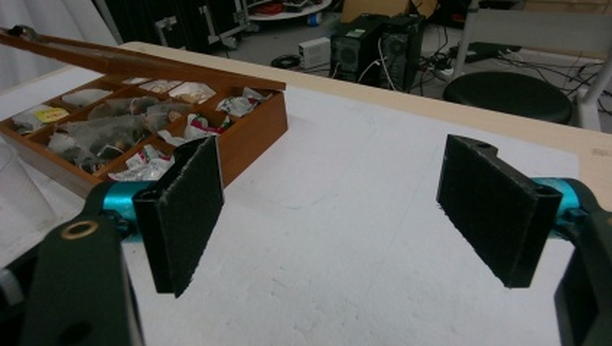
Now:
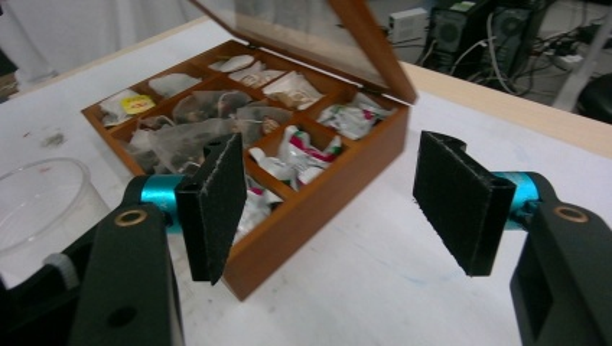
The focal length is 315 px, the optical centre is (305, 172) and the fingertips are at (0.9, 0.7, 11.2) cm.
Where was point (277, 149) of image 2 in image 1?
[184, 132]
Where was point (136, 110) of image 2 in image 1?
[51, 119]
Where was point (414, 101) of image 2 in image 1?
[285, 88]
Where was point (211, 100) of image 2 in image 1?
[123, 105]
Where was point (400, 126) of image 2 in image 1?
[278, 106]
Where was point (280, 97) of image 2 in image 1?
[184, 97]
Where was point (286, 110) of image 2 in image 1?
[187, 104]
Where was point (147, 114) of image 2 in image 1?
[63, 121]
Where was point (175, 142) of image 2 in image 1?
[92, 135]
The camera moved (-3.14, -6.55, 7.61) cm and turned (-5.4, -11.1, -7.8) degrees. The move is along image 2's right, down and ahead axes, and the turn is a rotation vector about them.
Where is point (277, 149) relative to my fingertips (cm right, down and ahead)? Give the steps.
Match in image 1: (184, 132)
Lens distortion: small
Without the rotation = (184, 132) rotated by (5.4, 11.1, 7.8) degrees = (256, 93)
Parallax in y = 93 - 149 = -56 px
Pixels from centre = 93 - 172 = -79 px
Depth = (focal length · move down - pixels from centre · move ahead) / parallax = (315 · (-6.55) - (-79) · 7.61) / (-56) = (-2063.25 - (-601.19)) / (-56) = -1462.06 / (-56) = 26.1 cm
Right of the camera = (x - centre x) · depth / focal length = (277 - 305) · 26.1 / 315 = -2.3 cm
Down from the camera = (y - centre y) · depth / focal length = (149 - 172) · 26.1 / 315 = -1.9 cm
From the fingertips = (right, down, depth) - fingertips = (-2.3, -1.9, 26.1) - (0.9, 0.7, 11.2) = (-3.2, -2.6, 14.9) cm
Between the fingers? no
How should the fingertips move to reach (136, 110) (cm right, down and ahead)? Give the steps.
Match in image 1: (51, 119)
Lens distortion: small
Without the rotation = (51, 119) rotated by (5.4, 11.1, 7.8) degrees = (145, 69)
Parallax in y = 69 - 110 = -41 px
Pixels from centre = 69 - 172 = -103 px
Depth = (focal length · move down - pixels from centre · move ahead) / parallax = (315 · (-6.55) - (-103) · 7.61) / (-41) = (-2063.25 - (-783.83)) / (-41) = -1279.42 / (-41) = 31.2 cm
Right of the camera ≈ -16.9 cm
Down from the camera ≈ -6.2 cm
From the fingertips = (right, down, depth) - fingertips = (-16.9, -6.2, 31.2) - (0.9, 0.7, 11.2) = (-17.8, -6.9, 20.0) cm
Between the fingers? no
